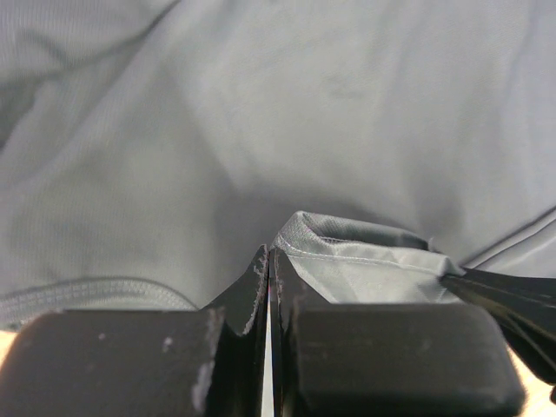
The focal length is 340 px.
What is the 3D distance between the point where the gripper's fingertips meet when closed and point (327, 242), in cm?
5.7

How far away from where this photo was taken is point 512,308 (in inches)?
7.32

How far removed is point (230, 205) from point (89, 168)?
0.07 metres

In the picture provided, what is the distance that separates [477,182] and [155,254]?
21.8 cm

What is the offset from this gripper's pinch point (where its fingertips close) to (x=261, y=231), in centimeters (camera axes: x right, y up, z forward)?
(-0.7, 0.6, 5.2)

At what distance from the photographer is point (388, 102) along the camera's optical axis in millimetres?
200

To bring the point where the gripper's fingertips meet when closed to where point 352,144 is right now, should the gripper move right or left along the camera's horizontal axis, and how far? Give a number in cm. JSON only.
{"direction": "right", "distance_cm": 4.7}

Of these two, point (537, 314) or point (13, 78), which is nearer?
point (13, 78)

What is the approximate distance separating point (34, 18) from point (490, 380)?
190 mm

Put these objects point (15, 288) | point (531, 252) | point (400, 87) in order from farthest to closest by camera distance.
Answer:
point (531, 252) > point (400, 87) > point (15, 288)

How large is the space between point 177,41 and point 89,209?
0.304 feet

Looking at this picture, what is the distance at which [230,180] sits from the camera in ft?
0.61

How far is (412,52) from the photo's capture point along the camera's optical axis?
0.20 m

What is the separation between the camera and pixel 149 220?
180 millimetres

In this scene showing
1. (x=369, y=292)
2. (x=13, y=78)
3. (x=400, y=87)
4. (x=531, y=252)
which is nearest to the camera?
(x=13, y=78)

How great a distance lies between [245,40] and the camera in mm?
167

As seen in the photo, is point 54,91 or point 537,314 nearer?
point 54,91

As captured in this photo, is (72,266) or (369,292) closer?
(72,266)

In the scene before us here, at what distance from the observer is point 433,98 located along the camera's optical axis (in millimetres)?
208

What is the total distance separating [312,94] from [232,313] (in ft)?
0.46

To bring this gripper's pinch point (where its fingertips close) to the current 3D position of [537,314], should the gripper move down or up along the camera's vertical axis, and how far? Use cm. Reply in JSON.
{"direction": "down", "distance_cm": 3.6}

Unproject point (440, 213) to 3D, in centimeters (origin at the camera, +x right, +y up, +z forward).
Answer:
(11.2, -0.2, 23.6)

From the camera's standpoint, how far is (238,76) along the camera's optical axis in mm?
171

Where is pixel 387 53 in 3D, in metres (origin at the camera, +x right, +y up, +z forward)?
(0.061, 0.088, 0.191)

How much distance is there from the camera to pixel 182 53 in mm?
161

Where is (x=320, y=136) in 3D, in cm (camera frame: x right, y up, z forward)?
(2.3, 4.2, 19.4)

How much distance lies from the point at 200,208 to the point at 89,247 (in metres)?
0.06
